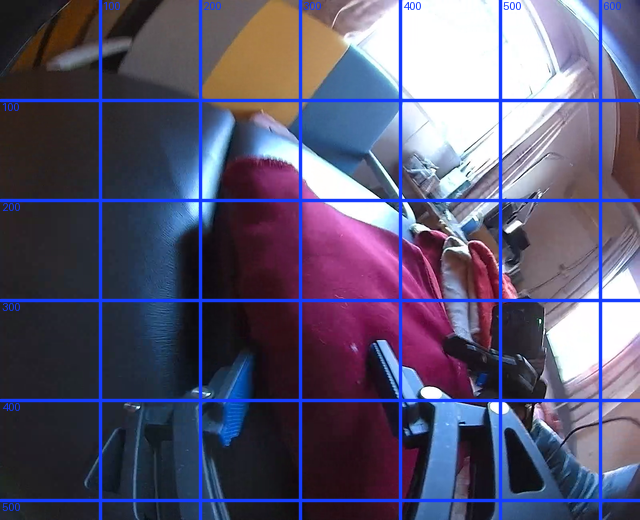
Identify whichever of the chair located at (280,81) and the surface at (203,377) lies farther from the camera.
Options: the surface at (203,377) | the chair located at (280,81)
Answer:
the chair located at (280,81)
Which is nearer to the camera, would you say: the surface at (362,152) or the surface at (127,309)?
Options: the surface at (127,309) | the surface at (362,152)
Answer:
the surface at (127,309)
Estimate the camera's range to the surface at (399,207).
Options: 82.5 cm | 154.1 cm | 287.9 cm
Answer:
82.5 cm
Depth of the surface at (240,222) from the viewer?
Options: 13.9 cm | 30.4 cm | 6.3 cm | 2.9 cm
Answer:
13.9 cm
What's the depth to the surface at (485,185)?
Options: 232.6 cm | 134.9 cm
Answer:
134.9 cm
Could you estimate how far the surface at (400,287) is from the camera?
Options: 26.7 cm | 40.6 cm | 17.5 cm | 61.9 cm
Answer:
17.5 cm
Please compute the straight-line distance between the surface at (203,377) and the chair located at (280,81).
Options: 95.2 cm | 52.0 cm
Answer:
95.2 cm
